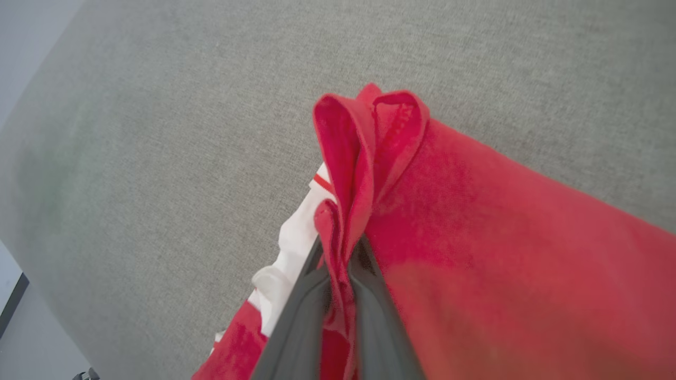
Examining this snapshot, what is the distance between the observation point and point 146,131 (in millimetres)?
216

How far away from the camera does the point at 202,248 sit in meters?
0.170

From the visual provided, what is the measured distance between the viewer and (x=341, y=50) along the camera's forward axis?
0.180m

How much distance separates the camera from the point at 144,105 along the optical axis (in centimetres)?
22.7

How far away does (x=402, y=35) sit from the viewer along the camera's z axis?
170mm

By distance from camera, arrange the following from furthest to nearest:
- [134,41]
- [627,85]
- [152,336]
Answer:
1. [134,41]
2. [152,336]
3. [627,85]

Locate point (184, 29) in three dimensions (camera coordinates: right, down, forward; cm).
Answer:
(-15.0, -15.4, 24.7)

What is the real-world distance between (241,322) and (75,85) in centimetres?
35.7

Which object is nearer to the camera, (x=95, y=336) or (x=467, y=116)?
(x=467, y=116)

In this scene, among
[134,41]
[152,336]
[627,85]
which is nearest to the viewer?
[627,85]

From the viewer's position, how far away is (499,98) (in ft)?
0.459

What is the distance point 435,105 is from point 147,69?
26.5 centimetres

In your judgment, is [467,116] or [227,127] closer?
[467,116]

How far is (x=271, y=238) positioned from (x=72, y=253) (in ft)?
0.678

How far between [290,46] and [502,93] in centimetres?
14.7

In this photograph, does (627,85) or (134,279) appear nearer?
(627,85)

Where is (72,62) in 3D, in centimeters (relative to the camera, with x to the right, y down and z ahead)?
(-34.3, -16.3, 31.7)

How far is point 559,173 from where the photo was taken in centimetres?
12.2

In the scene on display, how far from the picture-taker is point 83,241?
0.215 metres

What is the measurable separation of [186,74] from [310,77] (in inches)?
4.81

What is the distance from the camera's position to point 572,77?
0.440 feet

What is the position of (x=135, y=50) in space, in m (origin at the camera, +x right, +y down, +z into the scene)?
(-0.212, -0.144, 0.264)

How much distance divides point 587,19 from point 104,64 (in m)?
0.429
